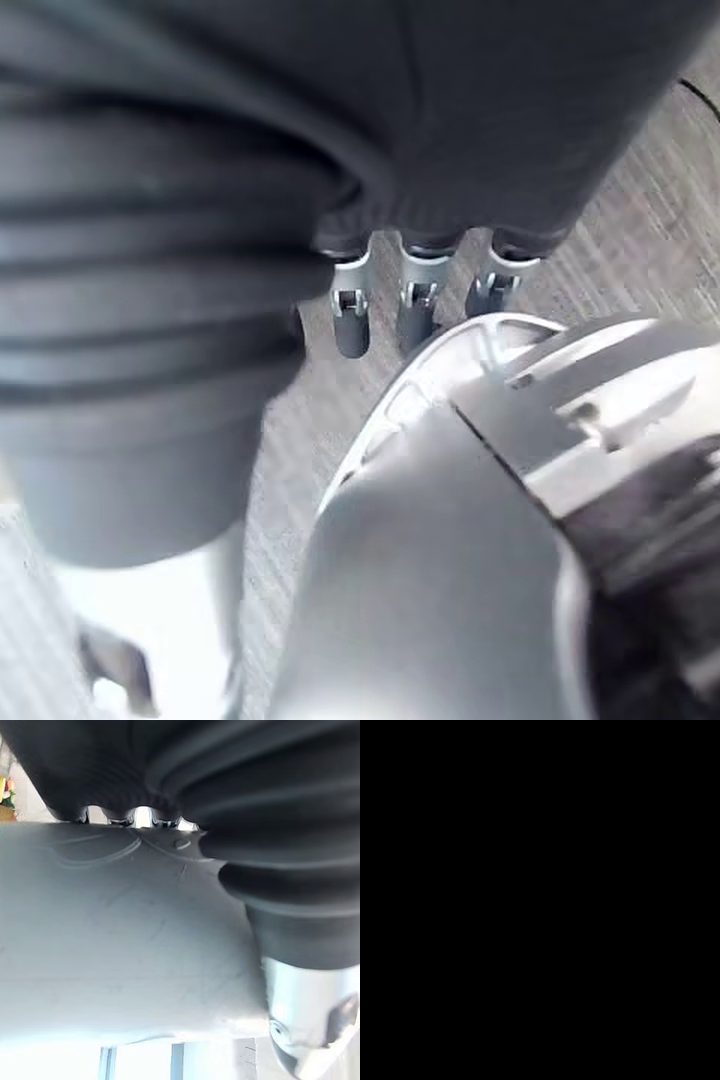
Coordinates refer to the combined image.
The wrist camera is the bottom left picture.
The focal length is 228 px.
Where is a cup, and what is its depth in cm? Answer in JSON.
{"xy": [102, 945], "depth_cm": 7.2}
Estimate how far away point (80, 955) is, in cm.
7.1
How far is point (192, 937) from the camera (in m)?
0.07
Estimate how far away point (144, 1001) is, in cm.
7.4
